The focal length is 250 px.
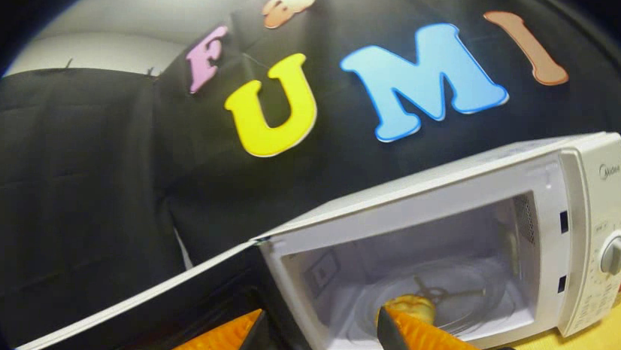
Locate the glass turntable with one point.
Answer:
(474, 297)

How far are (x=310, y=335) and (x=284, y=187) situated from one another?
485mm

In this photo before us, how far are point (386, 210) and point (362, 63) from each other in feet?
1.797

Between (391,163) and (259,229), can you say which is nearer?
(391,163)

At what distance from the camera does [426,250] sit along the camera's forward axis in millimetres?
425

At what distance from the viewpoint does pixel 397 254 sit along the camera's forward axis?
0.446 m

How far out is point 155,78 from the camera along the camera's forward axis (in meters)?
1.066

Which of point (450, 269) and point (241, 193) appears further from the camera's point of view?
point (241, 193)

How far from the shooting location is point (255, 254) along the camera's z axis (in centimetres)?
22.4

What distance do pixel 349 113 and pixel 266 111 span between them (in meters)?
0.254

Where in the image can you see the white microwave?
[588,235]

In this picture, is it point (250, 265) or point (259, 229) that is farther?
point (259, 229)

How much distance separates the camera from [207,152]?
2.646ft

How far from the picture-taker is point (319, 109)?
24.62 inches

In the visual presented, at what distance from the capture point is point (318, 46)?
631mm

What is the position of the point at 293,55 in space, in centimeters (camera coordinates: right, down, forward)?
(-5.5, -42.2, 66.8)

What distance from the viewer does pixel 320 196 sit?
2.063ft

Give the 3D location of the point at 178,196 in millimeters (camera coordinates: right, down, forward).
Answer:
(-515, 76, 862)

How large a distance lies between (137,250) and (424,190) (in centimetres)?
95.3
